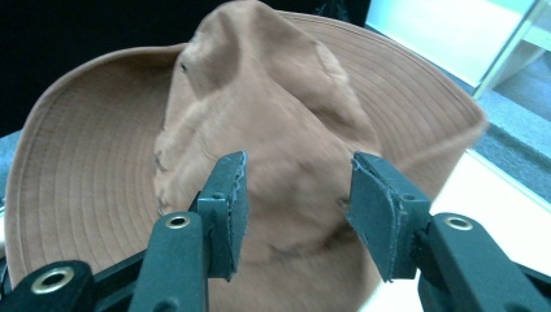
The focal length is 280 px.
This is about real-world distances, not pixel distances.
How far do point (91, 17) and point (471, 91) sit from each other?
67.44 inches

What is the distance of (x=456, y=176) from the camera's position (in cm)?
44.2

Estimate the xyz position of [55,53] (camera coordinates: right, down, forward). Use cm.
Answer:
(-79.8, -37.4, 101.8)

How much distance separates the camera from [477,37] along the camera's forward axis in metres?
1.252

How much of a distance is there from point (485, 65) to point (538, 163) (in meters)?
0.490

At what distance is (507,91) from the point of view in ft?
4.876

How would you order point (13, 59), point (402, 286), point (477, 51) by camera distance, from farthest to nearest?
point (477, 51)
point (13, 59)
point (402, 286)

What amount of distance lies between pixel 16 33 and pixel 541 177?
6.700 ft

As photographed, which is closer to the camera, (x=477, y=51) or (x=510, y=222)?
(x=510, y=222)

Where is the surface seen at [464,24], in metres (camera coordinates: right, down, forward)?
(0.854, -0.596, 1.255)

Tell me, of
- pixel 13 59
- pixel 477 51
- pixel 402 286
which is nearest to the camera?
pixel 402 286

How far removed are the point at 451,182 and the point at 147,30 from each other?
122.0 cm

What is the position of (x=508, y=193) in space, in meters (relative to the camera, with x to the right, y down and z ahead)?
(0.353, 0.055, 0.421)

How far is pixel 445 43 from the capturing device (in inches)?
54.22

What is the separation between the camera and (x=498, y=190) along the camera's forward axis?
424 mm

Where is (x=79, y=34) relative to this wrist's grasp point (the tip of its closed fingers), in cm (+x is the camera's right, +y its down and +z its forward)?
(-71.9, -45.5, 90.9)

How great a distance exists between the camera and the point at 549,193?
114.3cm

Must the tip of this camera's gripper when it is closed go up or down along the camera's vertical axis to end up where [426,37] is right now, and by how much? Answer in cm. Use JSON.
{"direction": "up", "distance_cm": 61.8}

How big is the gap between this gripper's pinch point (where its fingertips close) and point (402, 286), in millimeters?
324

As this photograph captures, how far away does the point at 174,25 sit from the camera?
1.220 m

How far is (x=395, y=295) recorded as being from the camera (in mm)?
347

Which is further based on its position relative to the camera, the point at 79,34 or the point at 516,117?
the point at 516,117

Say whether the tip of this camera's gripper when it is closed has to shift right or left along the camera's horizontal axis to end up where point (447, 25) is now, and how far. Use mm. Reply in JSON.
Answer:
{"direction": "right", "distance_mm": 805}

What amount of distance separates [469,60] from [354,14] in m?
0.603

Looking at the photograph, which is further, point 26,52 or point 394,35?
point 394,35

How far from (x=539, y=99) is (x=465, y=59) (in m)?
0.486

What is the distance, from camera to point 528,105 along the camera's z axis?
1418 mm
